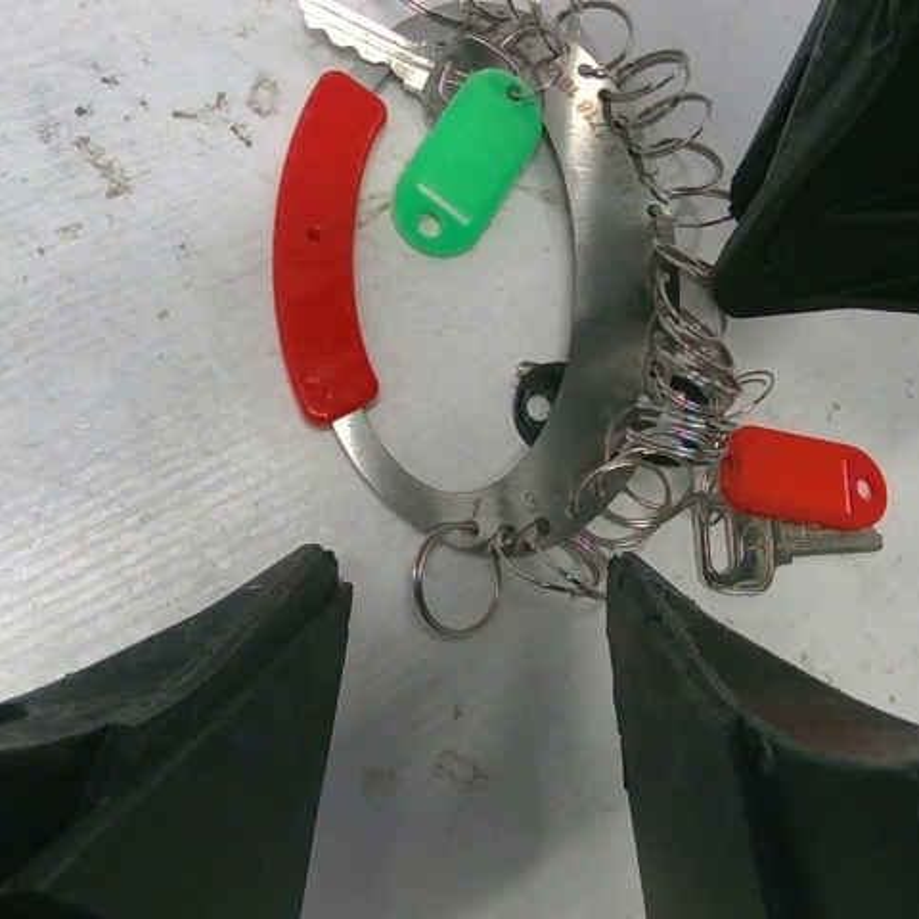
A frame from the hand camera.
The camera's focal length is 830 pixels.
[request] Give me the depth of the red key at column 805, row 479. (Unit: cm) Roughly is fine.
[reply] 20 cm
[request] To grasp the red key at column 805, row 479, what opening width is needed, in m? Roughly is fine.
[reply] 0.02 m
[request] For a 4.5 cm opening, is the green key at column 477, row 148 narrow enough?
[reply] yes
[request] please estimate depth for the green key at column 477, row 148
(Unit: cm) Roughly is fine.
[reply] 19 cm
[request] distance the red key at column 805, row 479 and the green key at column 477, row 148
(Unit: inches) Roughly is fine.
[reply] 4 in
